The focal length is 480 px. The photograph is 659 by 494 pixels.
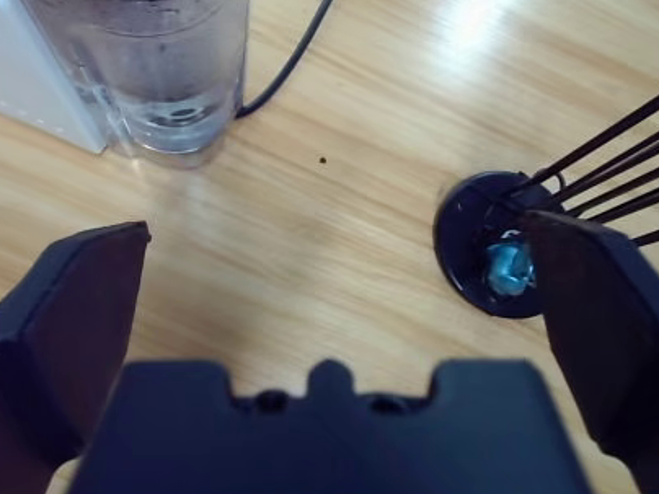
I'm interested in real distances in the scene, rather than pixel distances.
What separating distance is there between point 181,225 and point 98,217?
0.170 feet

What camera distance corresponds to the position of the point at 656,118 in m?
0.416

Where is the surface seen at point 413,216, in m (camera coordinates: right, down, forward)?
(0.061, -0.023, 0.354)

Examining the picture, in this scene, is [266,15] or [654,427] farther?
[266,15]

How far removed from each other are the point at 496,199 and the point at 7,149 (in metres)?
0.333

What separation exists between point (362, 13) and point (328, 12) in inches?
1.10

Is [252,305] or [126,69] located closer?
[126,69]

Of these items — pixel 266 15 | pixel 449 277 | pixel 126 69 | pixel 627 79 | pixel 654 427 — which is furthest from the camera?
pixel 627 79

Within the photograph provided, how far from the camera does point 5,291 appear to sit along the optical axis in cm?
28.9

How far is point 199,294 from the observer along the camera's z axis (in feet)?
1.025

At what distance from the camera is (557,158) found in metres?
0.389

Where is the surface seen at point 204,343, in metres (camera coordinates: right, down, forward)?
(-0.079, 0.061, 0.306)

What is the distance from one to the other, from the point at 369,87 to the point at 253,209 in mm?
133

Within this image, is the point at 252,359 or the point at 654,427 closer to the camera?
the point at 654,427

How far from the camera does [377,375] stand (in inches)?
12.69

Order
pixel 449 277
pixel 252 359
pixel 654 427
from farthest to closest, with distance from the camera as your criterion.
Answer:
pixel 449 277
pixel 252 359
pixel 654 427

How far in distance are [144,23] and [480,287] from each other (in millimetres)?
261

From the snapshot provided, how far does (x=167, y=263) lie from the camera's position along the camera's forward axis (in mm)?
313

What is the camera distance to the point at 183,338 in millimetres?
304

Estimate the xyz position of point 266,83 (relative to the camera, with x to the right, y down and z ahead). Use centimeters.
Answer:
(-4.6, -12.0, 35.5)

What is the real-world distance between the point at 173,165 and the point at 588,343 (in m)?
0.288

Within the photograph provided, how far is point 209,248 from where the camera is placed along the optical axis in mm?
320

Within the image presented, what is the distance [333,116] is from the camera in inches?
14.18
